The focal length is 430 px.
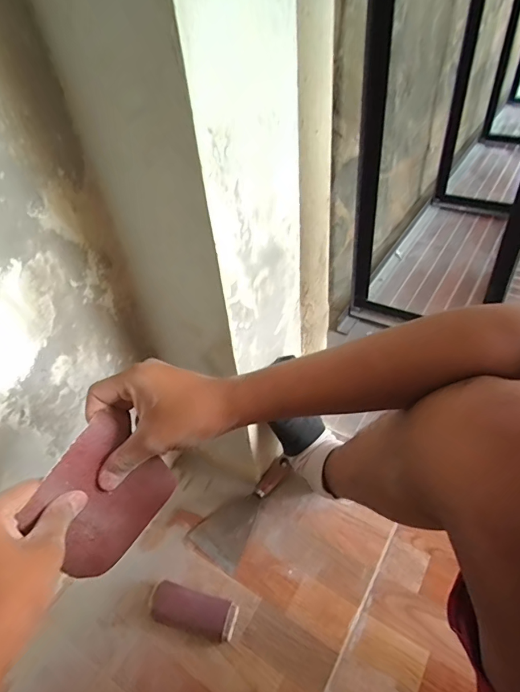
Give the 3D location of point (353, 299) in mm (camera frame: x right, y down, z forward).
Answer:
(226, -112, 1026)

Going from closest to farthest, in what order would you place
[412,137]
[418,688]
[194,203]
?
[194,203]
[418,688]
[412,137]

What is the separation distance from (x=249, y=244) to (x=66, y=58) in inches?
8.55

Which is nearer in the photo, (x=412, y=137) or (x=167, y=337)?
(x=167, y=337)

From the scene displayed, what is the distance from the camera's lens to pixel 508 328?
290mm

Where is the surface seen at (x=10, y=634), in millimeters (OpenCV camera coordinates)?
(-137, 159, 239)

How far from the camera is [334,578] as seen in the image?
23.78 inches

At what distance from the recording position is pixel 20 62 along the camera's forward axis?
0.35 metres

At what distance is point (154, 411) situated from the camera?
1.121 ft

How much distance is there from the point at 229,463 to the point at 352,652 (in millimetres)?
298

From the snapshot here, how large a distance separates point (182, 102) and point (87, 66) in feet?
0.32

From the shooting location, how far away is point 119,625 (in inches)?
22.68

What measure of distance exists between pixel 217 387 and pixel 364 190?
0.66 metres

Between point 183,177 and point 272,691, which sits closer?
point 183,177

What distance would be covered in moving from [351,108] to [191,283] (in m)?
0.53

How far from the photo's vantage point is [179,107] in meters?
0.33

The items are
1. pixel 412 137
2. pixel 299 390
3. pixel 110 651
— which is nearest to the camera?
pixel 299 390

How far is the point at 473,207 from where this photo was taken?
1.48 meters

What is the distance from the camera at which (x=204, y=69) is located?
317 mm

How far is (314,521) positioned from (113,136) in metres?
0.58

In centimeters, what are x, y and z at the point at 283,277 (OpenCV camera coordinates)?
(3.1, -8.8, 54.8)

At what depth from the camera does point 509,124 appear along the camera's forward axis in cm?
223.2

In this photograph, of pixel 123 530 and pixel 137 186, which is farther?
pixel 137 186
